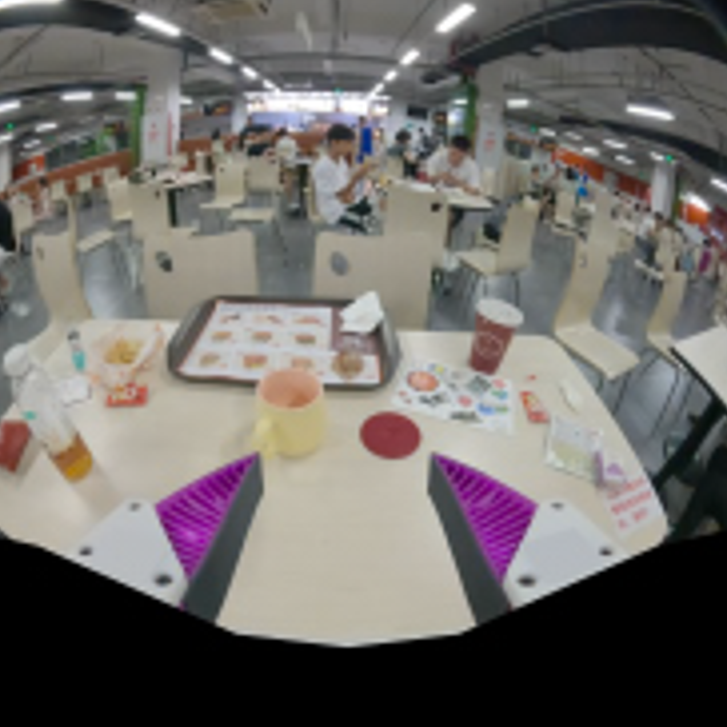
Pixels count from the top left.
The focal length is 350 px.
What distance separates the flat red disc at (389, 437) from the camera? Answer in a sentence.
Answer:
The camera is separated from the flat red disc at (389, 437) by 20.2 inches.
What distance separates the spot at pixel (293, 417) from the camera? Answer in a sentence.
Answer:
The camera is separated from the spot at pixel (293, 417) by 16.7 inches.
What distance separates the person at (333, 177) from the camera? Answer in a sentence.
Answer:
The camera is separated from the person at (333, 177) by 92.6 inches.
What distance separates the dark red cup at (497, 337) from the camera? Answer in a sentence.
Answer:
The camera is separated from the dark red cup at (497, 337) by 23.4 inches.
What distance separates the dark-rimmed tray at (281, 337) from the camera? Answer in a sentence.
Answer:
The camera is separated from the dark-rimmed tray at (281, 337) by 26.8 inches.
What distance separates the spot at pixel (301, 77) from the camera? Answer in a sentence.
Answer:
The camera is separated from the spot at pixel (301, 77) by 222.7 inches.
